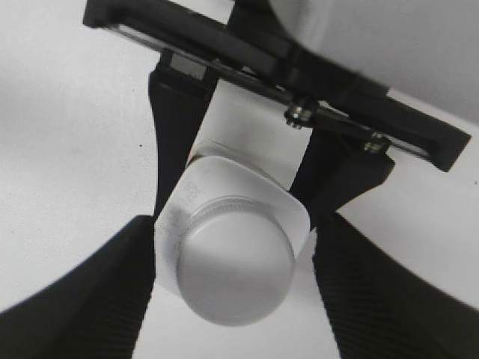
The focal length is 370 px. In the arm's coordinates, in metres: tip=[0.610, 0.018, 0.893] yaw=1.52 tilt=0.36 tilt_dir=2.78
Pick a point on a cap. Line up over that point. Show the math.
Cap: at (236, 261)
Going straight down, the gripper lands at: (237, 243)
Error right in the picture: about -0.002 m
Error up in the picture: about -0.001 m
Picture right, in the arm's axes = (cos(yaw), sin(yaw)) = (cos(1.52), sin(1.52)) = (0.051, 0.999)
Picture up, in the arm's axes = (-sin(yaw), cos(yaw)) = (-0.999, 0.051)
Move = error right * picture right + error up * picture up = -0.002 * (0.051, 0.999) + (-0.001) * (-0.999, 0.051) = (0.001, -0.002) m
New position = tip + move = (0.610, 0.018) + (0.001, -0.002) = (0.611, 0.016) m
Distance to move = sqrt(0.001^2 + (-0.002)^2) = 0.002 m
Lined up to begin with (within 0.02 m)? 0.002 < 0.02, so yes
